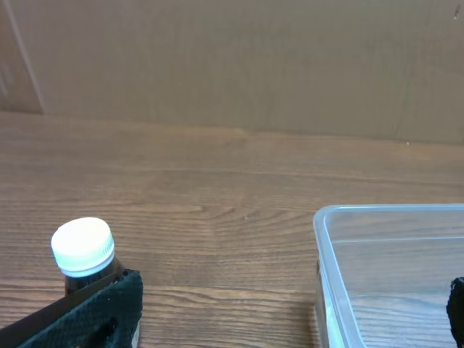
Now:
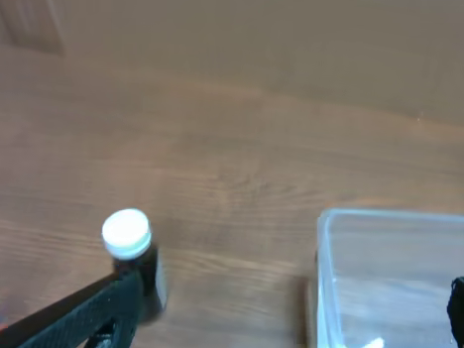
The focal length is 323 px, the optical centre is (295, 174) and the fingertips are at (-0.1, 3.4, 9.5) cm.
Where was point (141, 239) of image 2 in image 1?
[101, 250]
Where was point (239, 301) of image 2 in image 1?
[230, 337]
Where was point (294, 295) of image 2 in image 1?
[298, 324]
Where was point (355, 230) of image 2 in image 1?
[358, 231]
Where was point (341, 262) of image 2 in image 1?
[348, 275]
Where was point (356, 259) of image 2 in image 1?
[364, 270]
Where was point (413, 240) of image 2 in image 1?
[426, 240]
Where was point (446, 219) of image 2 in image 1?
[457, 209]
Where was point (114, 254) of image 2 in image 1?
[67, 271]
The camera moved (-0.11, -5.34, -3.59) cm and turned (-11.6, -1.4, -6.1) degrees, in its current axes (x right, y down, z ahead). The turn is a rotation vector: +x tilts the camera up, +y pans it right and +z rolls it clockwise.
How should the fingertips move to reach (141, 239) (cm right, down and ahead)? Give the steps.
In image 1: (101, 250)
Lens distortion: small
Corrected for the turn = (101, 250) rotated by (11.6, 1.4, 6.1) degrees = (112, 163)
Disparity in y = 163 − 239 = -76 px
Pixels from centre = 163 − 174 = -11 px
Depth = (focal length × move down − pixels from centre × move ahead) / disparity = (323 × (-5.34) − (-11) × (-3.59)) / (-76) = (-1724.82 − 39.49) / (-76) = -1764.31 / (-76) = 23.2 cm
Right of the camera = (x − centre x) × depth / focal length = (141 − 295) × 23.2 / 323 = -11.1 cm
Down from the camera = (y − centre y) × depth / focal length = (239 − 174) × 23.2 / 323 = 4.7 cm
From the fingertips = (right, down, depth) − fingertips = (-11.1, 4.7, 23.2) − (-0.1, 3.4, 9.5) = (-11.0, 1.3, 13.7) cm
Between the fingers? no
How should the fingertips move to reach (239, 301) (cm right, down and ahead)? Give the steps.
In image 1: (230, 337)
Lens distortion: small
Corrected for the turn = (230, 337) rotated by (11.6, 1.4, 6.1) degrees = (230, 255)
Disparity in y = 255 − 301 = -46 px
Pixels from centre = 255 − 174 = 81 px
Depth = (focal length × move down − pixels from centre × move ahead) / disparity = (323 × (-5.34) − 81 × (-3.59)) / (-46) = (-1724.82 − (-290.79)) / (-46) = -1434.03 / (-46) = 31.2 cm
Right of the camera = (x − centre x) × depth / focal length = (239 − 295) × 31.2 / 323 = -5.4 cm
Down from the camera = (y − centre y) × depth / focal length = (301 − 174) × 31.2 / 323 = 12.3 cm
From the fingertips = (right, down, depth) − fingertips = (-5.4, 12.3, 31.2) − (-0.1, 3.4, 9.5) = (-5.3, 8.9, 21.7) cm
Between the fingers? no
